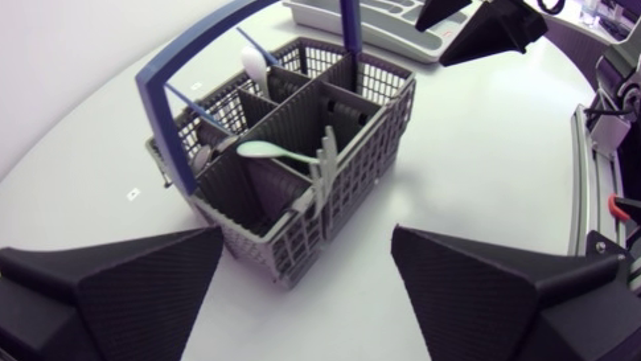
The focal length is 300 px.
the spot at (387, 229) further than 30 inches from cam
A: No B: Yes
A: No
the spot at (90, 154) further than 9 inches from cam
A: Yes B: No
A: Yes
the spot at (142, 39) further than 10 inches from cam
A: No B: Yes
B: Yes
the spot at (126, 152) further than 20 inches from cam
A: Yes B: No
B: No
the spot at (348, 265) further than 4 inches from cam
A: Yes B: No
A: Yes
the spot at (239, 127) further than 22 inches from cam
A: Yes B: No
B: No
